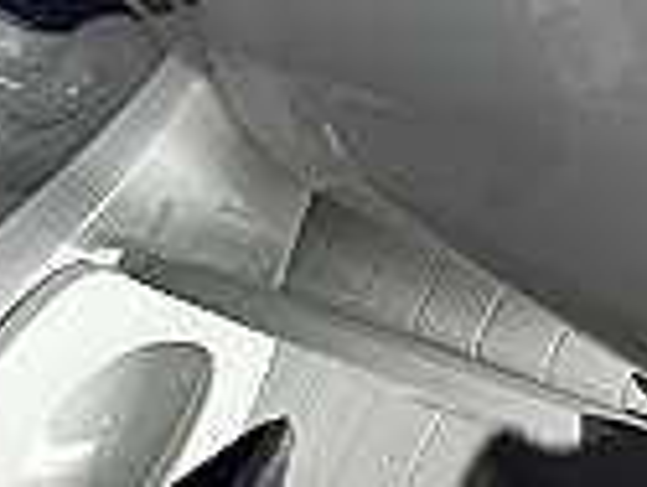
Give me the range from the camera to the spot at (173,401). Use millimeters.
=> 538 mm
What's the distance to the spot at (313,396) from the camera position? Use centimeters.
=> 67.3 cm
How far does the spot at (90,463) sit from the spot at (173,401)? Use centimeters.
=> 10.8 cm
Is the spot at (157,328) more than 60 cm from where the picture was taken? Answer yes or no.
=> no
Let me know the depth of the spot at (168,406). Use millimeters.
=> 538 mm
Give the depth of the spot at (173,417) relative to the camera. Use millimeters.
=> 541 mm
